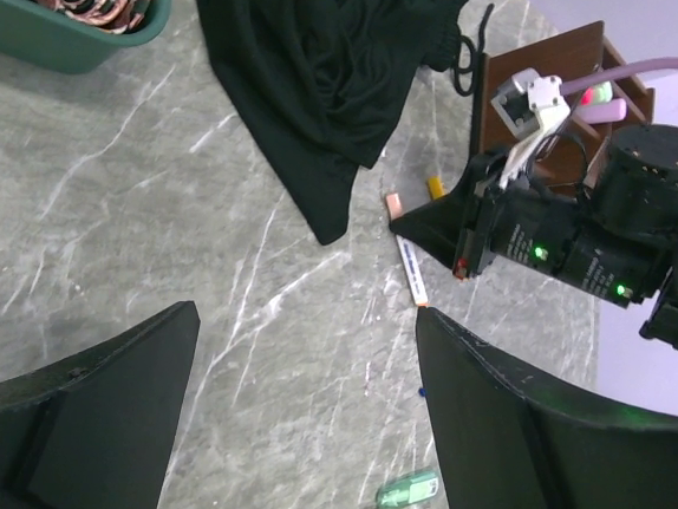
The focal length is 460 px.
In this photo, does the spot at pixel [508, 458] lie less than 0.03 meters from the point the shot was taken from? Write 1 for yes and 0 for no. 0
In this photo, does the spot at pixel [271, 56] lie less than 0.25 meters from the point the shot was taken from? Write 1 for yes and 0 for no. 0
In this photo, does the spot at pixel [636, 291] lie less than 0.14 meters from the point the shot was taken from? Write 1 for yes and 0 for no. 0
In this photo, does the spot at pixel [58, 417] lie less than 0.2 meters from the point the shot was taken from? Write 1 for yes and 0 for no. 1
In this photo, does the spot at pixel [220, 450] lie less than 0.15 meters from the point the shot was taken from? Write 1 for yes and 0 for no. 0
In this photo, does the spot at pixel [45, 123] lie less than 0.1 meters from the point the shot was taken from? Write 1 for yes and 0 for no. 0
